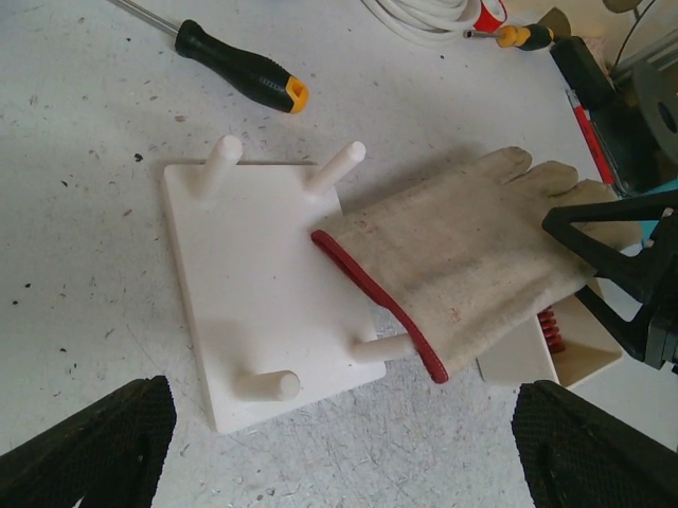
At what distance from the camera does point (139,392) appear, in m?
About 0.08 metres
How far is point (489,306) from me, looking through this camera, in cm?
About 25 centimetres
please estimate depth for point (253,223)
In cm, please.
About 27 centimetres
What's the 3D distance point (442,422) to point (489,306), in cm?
About 12 centimetres
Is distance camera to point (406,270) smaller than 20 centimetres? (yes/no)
No
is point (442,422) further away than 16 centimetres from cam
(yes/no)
Yes
